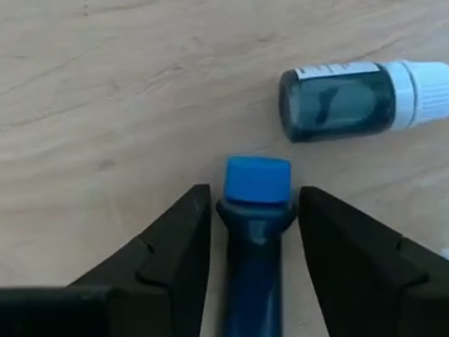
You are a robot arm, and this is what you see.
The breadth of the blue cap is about 1 centimetre.
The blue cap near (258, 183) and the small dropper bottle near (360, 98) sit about 3 centimetres from each other.
